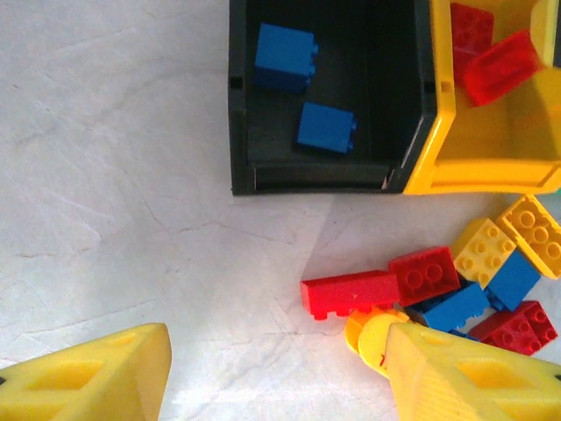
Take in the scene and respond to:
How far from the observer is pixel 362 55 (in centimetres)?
27.8

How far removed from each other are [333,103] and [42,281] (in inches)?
9.95

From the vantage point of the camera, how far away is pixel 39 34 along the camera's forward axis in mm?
254

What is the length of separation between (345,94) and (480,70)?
9.6 cm

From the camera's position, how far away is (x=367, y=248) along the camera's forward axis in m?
0.269

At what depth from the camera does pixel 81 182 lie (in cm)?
24.9

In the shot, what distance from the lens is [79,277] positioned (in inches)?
9.61

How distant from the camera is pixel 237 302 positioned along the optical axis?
0.837ft

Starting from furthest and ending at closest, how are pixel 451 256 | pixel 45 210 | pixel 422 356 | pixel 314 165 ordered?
1. pixel 451 256
2. pixel 45 210
3. pixel 314 165
4. pixel 422 356

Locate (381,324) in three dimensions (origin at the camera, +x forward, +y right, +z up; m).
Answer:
(0.234, 0.073, -0.077)

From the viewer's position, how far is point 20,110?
0.248 m

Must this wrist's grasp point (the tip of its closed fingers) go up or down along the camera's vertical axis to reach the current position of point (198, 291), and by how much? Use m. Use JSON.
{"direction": "down", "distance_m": 0.024}

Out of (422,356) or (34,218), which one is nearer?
(422,356)

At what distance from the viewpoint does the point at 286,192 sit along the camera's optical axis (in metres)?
0.237

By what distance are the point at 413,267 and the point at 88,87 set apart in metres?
0.275

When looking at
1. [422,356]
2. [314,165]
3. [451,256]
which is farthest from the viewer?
[451,256]

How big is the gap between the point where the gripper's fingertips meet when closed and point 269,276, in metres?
0.167

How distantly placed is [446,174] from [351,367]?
0.159 metres

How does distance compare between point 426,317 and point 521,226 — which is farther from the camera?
point 521,226

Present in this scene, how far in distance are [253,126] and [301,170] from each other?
0.207 feet

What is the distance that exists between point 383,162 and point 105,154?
0.653 feet

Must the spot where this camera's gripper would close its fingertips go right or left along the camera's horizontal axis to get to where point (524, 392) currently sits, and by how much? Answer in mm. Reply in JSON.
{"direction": "right", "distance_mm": 41}

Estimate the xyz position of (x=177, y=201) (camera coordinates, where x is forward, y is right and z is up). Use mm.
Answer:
(256, -73, 8)

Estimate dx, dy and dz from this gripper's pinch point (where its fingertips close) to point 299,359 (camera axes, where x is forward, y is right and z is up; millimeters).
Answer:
(164, 17, -75)

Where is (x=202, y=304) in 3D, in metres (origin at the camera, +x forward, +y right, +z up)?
(0.252, -0.054, -0.068)

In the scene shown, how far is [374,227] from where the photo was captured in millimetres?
271

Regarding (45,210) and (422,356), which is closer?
(422,356)
